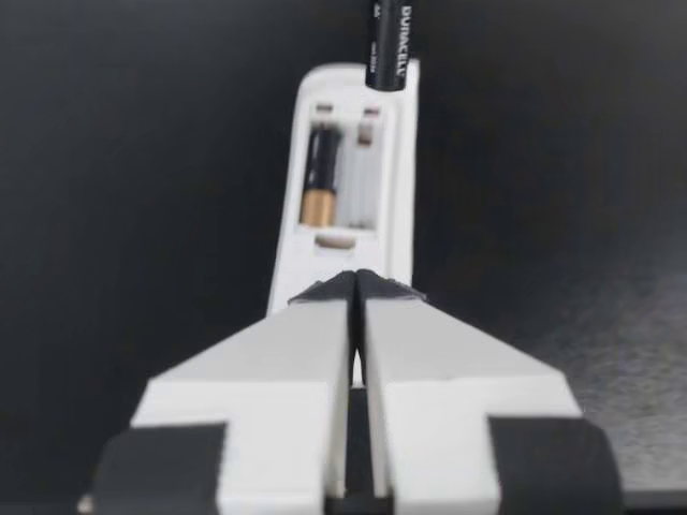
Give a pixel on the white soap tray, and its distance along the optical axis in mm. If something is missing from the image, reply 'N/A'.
N/A
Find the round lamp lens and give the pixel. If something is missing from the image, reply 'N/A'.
N/A
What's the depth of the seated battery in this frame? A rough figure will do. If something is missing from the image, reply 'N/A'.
Around 286 millimetres.
